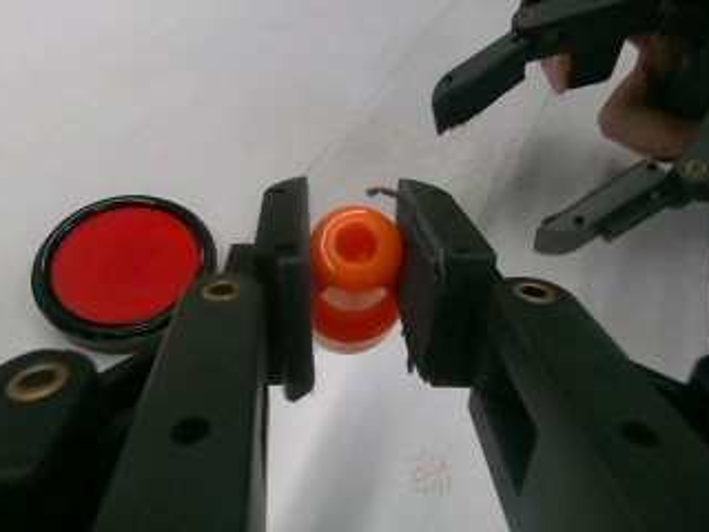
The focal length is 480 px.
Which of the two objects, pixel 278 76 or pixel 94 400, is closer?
pixel 94 400

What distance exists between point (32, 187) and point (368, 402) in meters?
0.18

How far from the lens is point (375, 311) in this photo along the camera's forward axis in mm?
111

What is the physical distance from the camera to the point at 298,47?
30.4cm

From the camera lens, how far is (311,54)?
0.991 feet

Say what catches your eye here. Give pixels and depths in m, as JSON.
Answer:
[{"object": "orange stamp", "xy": [355, 275], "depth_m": 0.103}]

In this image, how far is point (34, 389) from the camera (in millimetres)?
58

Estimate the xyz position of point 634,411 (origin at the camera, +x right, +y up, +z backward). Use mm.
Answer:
(33, -17, -58)

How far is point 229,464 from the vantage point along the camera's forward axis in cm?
4.8

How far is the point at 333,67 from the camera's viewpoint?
0.976 ft

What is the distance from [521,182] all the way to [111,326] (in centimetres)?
21.3

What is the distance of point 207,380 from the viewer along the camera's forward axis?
59mm

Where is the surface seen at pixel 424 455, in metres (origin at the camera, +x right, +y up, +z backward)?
(0.024, -0.067, -0.171)

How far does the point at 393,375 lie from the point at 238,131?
15.1cm

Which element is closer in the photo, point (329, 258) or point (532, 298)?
point (532, 298)

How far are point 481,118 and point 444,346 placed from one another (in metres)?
0.23

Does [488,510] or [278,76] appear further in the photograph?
[278,76]

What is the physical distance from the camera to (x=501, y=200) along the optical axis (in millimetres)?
255
